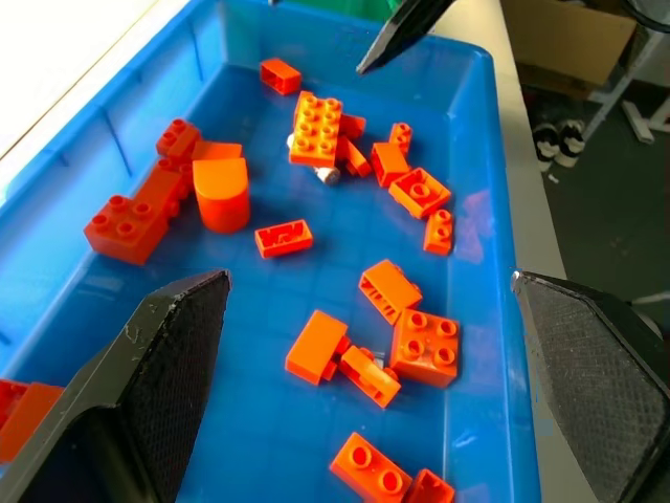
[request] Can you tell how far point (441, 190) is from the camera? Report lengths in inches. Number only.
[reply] 10.6
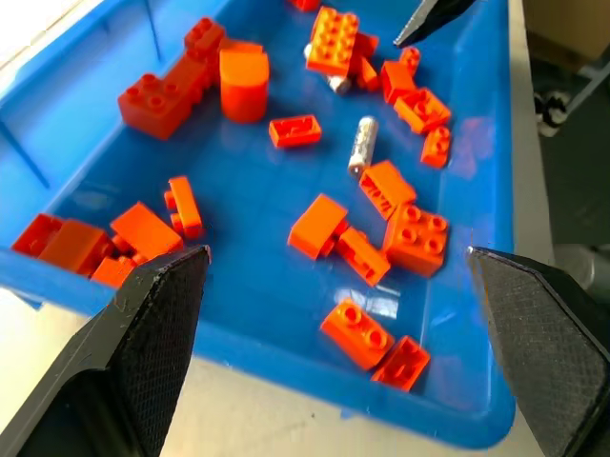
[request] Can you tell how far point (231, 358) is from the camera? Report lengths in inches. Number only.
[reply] 4.6
